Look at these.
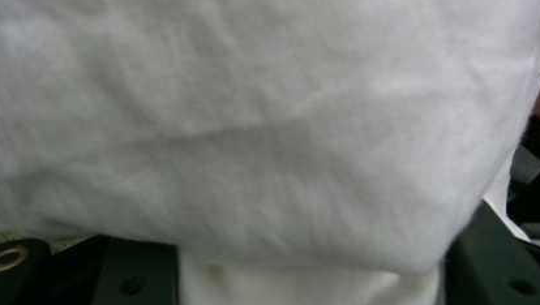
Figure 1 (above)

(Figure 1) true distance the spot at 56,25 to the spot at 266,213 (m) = 0.064
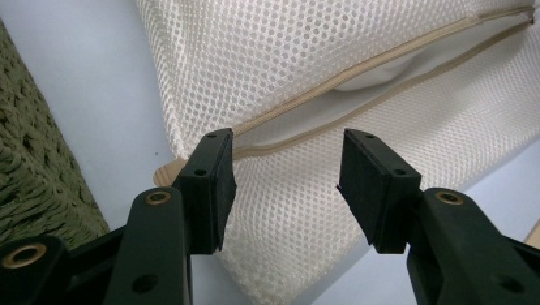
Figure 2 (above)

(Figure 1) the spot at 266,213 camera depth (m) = 0.066
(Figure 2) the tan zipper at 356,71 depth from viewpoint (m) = 0.140
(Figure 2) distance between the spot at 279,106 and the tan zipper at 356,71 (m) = 0.043
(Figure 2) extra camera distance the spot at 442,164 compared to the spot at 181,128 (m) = 0.038
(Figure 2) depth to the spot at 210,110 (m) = 0.136
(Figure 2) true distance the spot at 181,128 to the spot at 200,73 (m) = 0.028
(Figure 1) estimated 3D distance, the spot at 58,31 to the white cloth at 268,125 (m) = 0.052
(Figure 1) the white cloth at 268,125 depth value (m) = 0.065
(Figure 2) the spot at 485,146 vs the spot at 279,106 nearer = spot at 279,106
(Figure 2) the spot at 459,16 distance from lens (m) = 0.156
